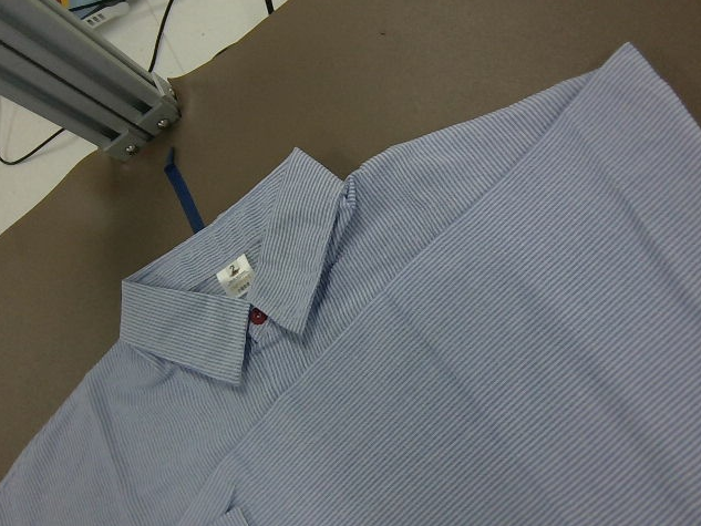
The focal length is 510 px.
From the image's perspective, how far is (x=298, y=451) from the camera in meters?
0.31

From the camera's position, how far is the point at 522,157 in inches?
11.70

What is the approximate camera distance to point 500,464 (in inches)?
10.39

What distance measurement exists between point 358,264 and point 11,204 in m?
0.51

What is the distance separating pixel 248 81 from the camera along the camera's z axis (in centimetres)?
38.6

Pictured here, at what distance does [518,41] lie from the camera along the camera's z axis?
0.32 m

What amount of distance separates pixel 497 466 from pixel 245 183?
0.807ft

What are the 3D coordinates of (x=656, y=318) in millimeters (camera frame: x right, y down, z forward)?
(153, 28, 255)

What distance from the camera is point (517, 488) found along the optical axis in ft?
0.84

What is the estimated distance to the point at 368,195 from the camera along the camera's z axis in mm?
327

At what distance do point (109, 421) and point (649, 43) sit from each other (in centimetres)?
42.4

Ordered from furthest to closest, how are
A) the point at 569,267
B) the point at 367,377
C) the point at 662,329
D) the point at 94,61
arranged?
the point at 94,61 → the point at 367,377 → the point at 569,267 → the point at 662,329

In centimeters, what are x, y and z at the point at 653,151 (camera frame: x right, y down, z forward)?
(15.9, -5.9, 26.7)

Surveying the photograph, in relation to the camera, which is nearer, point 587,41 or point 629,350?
point 629,350

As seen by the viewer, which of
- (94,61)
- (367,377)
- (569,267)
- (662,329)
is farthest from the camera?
(94,61)

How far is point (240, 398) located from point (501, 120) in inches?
9.38

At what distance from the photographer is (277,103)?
374 millimetres

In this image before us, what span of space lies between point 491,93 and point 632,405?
0.20m

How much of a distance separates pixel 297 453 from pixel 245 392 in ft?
0.17

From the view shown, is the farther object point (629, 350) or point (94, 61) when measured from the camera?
point (94, 61)

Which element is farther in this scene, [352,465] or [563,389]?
[352,465]

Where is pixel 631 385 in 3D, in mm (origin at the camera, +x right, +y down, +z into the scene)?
(139, 61, 253)

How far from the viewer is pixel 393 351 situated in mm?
299
